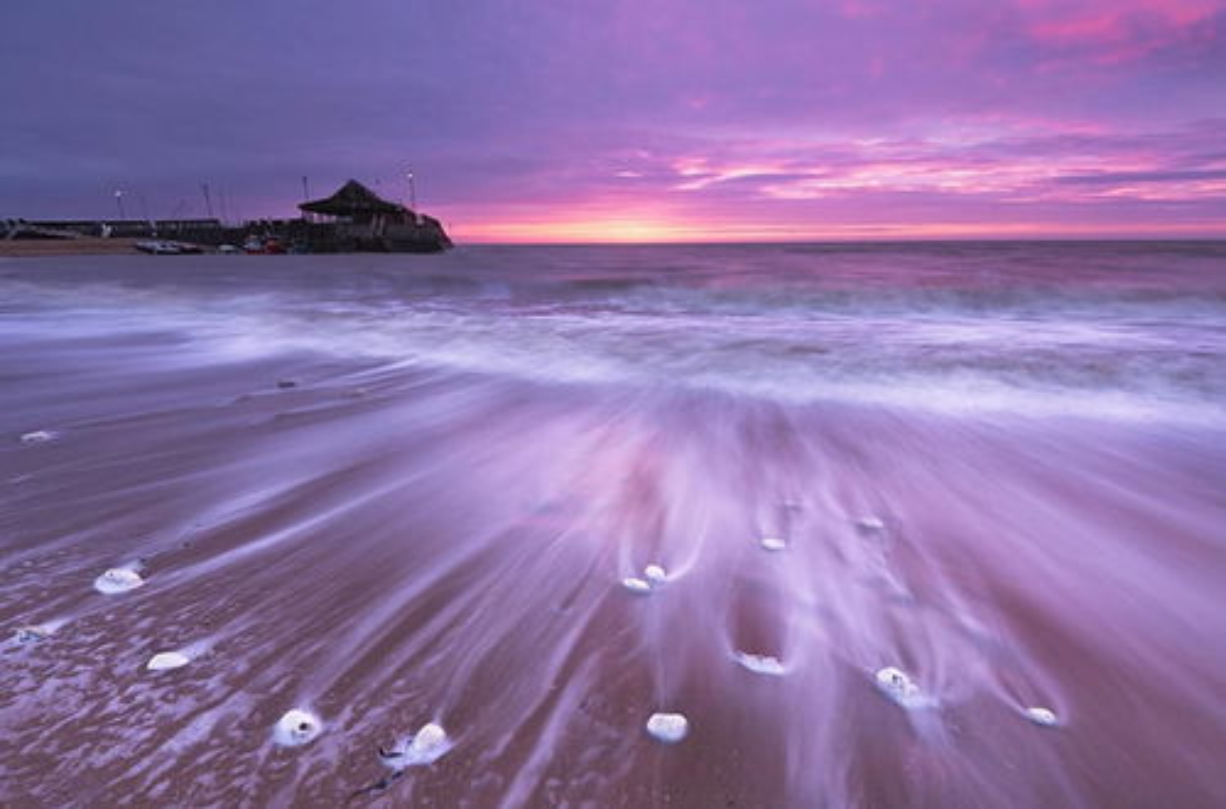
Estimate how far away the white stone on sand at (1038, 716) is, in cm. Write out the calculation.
Edge pixels: (1022, 713), (1059, 719)
Actual size ≈ 11.3 cm
Size in pixels = √((1059 − 1022)² + (719 − 713)²) = 37 px
Focal length ≈ 570 px
Distance from the camera = focal length × actual size / size in pixels = 570 × 11.3 / 37 = 174.1 cm
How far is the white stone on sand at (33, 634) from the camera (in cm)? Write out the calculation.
Edge pixels: (12, 637), (54, 633)
Actual size ≈ 14.8 cm
Size in pixels = √((54 − 12)² + (637 − 633)²) = 42 px
Distance from the camera = focal length × actual size / size in pixels = 570 × 14.8 / 42 = 200.9 cm
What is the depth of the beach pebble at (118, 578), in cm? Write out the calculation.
Edge pixels: (92, 586), (143, 575)
Actual size ≈ 21.3 cm
Size in pixels = √((143 − 92)² + (586 − 575)²) = 52 px
Distance from the camera = focal length × actual size / size in pixels = 570 × 21.3 / 52 = 233.5 cm
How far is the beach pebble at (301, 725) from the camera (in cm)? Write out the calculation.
Edge pixels: (273, 728), (325, 728)
Actual size ≈ 14.9 cm
Size in pixels = 325 − 273 = 52 px
Distance from the camera = focal length × actual size / size in pixels = 570 × 14.9 / 52 = 163.3 cm
